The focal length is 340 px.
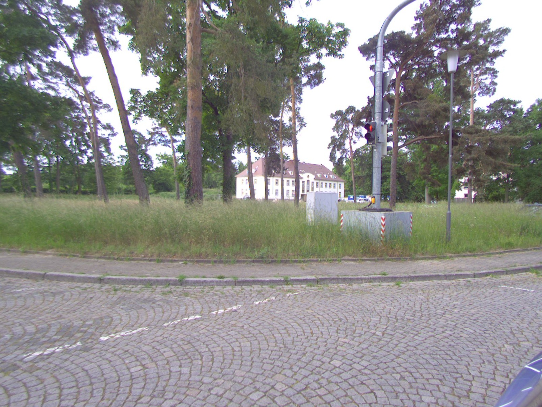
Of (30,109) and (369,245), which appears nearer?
(369,245)

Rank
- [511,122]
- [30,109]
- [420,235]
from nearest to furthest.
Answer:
[420,235], [30,109], [511,122]

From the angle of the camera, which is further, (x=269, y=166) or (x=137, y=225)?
(x=269, y=166)

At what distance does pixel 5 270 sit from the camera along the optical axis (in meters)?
6.48

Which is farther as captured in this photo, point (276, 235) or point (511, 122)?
point (511, 122)

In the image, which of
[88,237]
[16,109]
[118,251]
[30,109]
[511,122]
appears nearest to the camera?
[118,251]

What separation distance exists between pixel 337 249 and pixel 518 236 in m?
6.69

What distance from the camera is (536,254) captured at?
9460 mm

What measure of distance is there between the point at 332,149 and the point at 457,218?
6356 centimetres

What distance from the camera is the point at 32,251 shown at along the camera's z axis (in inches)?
316

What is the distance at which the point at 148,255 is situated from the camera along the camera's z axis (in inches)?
299

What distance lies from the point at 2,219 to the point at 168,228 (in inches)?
188

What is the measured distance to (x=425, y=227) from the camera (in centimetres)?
998

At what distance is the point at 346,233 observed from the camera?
28.2 feet

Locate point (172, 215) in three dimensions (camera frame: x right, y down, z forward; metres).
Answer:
(-2.84, 0.33, 9.64)

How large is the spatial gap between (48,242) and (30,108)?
8252mm

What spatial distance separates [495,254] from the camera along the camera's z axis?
30.2ft

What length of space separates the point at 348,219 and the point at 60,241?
7381 mm

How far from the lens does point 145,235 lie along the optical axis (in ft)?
27.0

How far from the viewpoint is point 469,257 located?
8765mm

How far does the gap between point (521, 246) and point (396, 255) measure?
4841mm

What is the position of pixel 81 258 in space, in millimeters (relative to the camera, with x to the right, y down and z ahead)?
(-4254, 1194, 7503)

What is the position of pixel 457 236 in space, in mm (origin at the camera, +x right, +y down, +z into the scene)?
(5271, 902, 9584)
